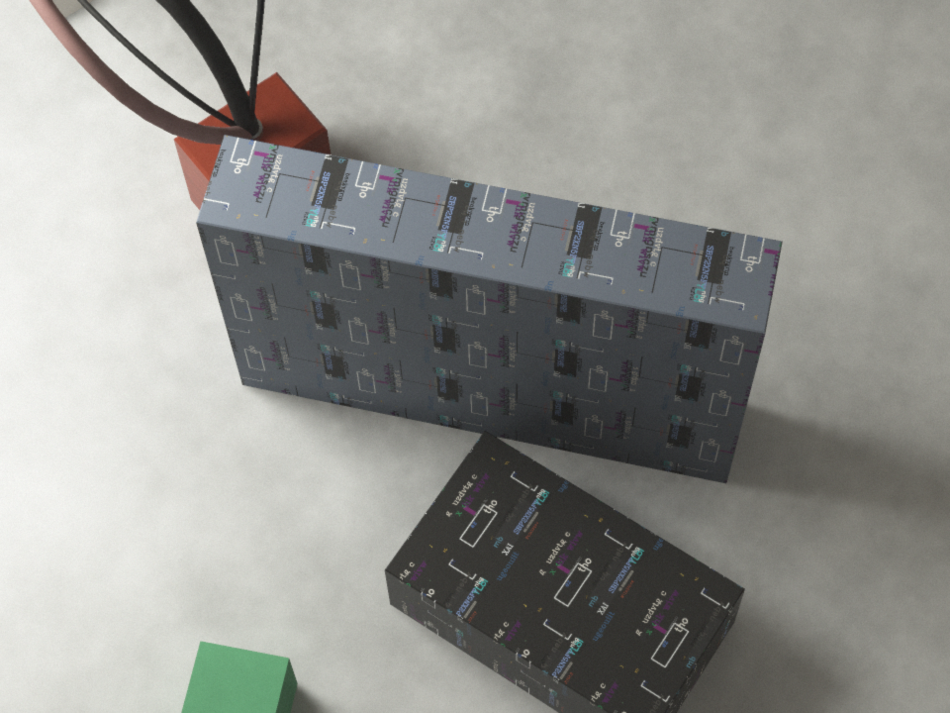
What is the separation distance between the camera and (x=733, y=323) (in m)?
1.044

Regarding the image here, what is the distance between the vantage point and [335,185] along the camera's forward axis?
3.545ft

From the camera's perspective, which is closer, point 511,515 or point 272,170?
point 272,170

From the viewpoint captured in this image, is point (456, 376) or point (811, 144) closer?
point (456, 376)

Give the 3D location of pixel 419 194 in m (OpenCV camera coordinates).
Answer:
(-0.029, -0.084, 1.078)

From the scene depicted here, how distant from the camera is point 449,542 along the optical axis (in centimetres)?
115.1

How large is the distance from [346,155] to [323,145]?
0.231ft

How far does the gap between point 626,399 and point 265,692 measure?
25.4 centimetres

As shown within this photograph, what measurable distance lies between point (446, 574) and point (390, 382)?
126mm

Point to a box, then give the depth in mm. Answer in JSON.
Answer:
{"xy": [560, 589], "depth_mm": 1138}

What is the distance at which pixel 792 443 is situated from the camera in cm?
123.9

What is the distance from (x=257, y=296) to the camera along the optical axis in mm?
1139

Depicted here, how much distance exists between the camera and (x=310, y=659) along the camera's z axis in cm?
118.8

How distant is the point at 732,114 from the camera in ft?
4.381

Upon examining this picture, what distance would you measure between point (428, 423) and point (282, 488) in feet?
0.314

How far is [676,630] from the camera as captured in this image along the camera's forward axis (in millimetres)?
1127

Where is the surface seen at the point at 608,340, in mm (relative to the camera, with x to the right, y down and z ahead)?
(70, -9, 1089)

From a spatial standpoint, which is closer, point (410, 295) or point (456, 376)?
point (410, 295)
